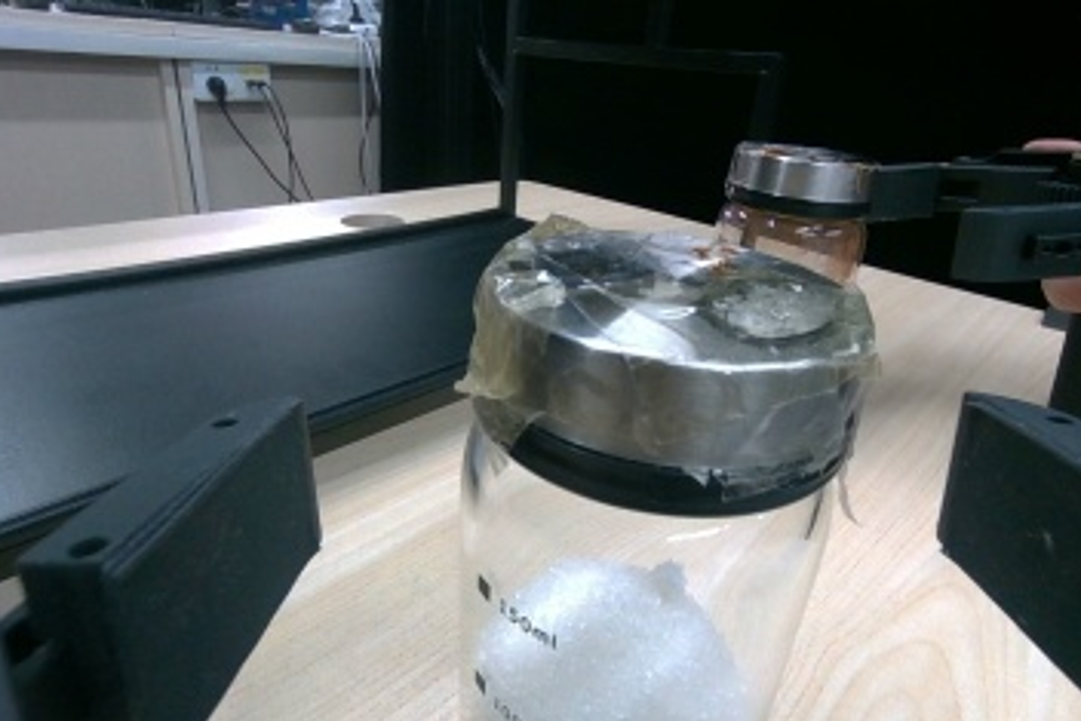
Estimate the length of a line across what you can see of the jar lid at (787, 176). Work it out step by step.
Actual size ≈ 5.1 cm
Endpoints: (732, 171), (867, 184)
Size in the image = √((867 − 732)² + (184 − 171)²) = 136 px
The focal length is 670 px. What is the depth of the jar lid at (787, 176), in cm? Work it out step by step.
Depth = focal length × actual size ÷ size in the image = 670 × 5.1 ÷ 136 = 25.1 cm
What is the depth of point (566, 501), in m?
0.081
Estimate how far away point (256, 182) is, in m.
1.632
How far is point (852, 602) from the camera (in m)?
0.189
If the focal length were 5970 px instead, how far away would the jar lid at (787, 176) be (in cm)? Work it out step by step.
Depth = focal length × actual size ÷ size in the image = 5970 × 5.1 ÷ 136 = 223.9 cm
